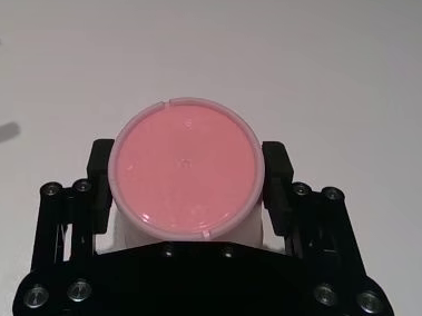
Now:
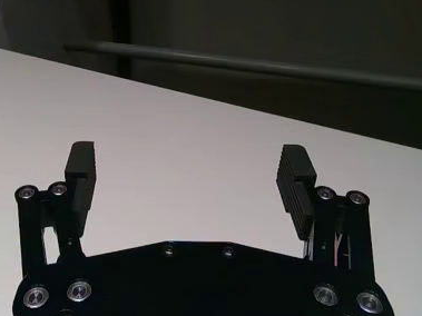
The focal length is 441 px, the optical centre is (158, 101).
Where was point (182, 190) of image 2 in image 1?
[254, 16]
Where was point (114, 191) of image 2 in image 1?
[170, 15]
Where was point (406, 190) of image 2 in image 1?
out of view
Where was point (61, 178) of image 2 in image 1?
out of view
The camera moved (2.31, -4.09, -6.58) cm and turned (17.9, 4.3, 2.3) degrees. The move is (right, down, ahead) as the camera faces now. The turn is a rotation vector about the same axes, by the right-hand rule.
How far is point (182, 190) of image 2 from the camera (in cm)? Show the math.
Same point in image 1: (254, 16)
Lens distortion: small
Without the rotation = (254, 16) rotated by (-17.9, -4.3, -2.3) degrees = (218, 152)
Disparity in y = 152 - 190 = -38 px
Pixels from centre = 152 - 101 = 51 px
Depth = (focal length * move down - pixels from centre * move ahead) / disparity = (441 * (-4.09) - 51 * (-6.58)) / (-38) = (-1803.69 - (-335.58)) / (-38) = -1468.11 / (-38) = 38.6 cm
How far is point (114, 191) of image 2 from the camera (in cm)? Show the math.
Same point in image 1: (170, 15)
Lens distortion: small
Without the rotation = (170, 15) rotated by (-17.9, -4.3, -2.3) degrees = (136, 154)
Disparity in y = 154 - 191 = -37 px
Pixels from centre = 154 - 101 = 53 px
Depth = (focal length * move down - pixels from centre * move ahead) / disparity = (441 * (-4.09) - 53 * (-6.58)) / (-37) = (-1803.69 - (-348.74)) / (-37) = -1454.95 / (-37) = 39.3 cm
